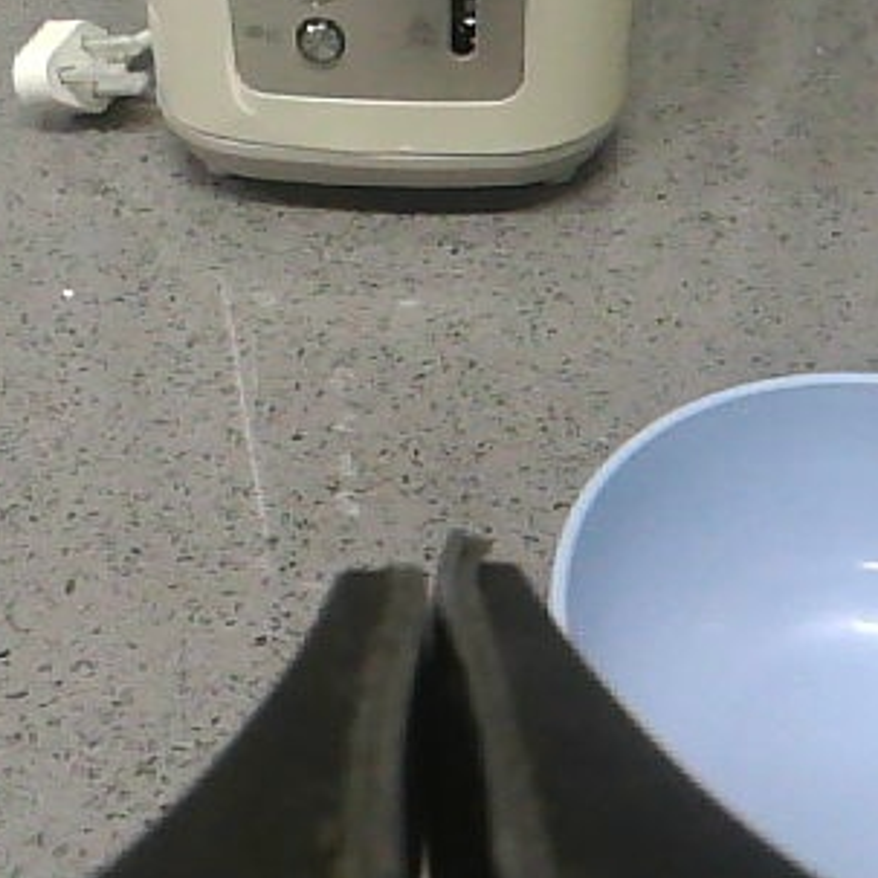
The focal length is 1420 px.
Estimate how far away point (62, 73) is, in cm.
46.9
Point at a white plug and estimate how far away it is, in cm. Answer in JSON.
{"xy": [70, 68], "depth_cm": 47.2}
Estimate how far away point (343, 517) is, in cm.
34.7
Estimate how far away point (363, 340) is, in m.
0.40
